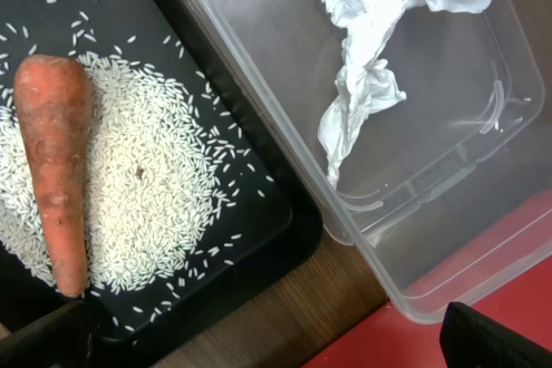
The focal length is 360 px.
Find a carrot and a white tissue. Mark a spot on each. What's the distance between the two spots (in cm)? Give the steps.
Carrot: pixel (51, 83), depth: about 18.4 cm
White tissue: pixel (366, 12), depth: about 20.3 cm
Gap across the image: about 17.2 cm
Depth gap = 20.3 - 18.4 = 1.9 cm
Distance = sqrt(gap across the image^2 + depth gap^2) = sqrt(17.2^2 + 1.9^2) = 17.3 cm
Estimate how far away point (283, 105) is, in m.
0.240
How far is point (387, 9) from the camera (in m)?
0.196
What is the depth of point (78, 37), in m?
0.214
